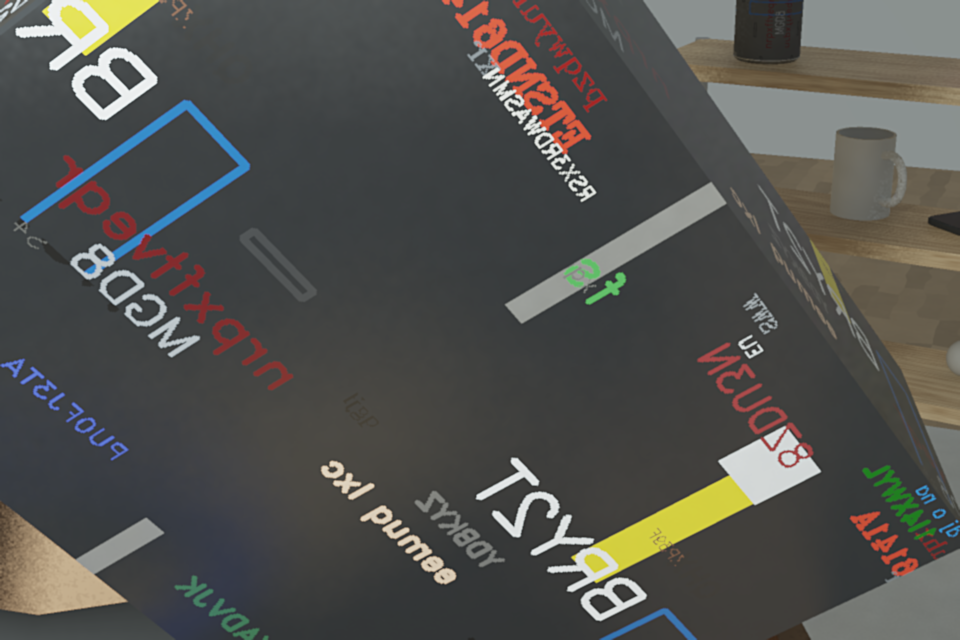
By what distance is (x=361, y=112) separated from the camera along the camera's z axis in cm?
23.9

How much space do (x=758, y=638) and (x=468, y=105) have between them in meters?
0.143

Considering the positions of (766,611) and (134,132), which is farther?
(766,611)

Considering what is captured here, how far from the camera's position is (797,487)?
0.290 metres

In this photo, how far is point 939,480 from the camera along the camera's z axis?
0.998 ft

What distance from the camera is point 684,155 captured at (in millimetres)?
245

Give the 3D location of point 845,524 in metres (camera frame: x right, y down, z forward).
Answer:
(0.074, 0.041, 0.296)

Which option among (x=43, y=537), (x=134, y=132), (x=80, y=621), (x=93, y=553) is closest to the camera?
(x=134, y=132)

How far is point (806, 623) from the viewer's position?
22.33 inches

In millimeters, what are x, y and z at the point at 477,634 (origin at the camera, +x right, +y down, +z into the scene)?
(-1, 67, 313)

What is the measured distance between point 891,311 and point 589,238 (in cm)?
334.2

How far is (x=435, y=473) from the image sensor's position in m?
0.286

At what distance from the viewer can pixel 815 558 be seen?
302 mm

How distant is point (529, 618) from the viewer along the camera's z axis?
1.018 feet

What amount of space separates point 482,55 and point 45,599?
0.325 meters

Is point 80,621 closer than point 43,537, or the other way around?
point 80,621

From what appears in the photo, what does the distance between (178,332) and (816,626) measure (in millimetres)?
372

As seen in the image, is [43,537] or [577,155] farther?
[43,537]

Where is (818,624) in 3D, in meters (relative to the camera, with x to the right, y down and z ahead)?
(0.131, 0.118, 0.567)

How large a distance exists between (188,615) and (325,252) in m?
0.097

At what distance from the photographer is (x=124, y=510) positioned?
0.950 ft

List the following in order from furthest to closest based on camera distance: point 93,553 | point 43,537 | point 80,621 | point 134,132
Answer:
1. point 43,537
2. point 80,621
3. point 93,553
4. point 134,132

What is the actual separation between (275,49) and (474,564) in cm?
12.0
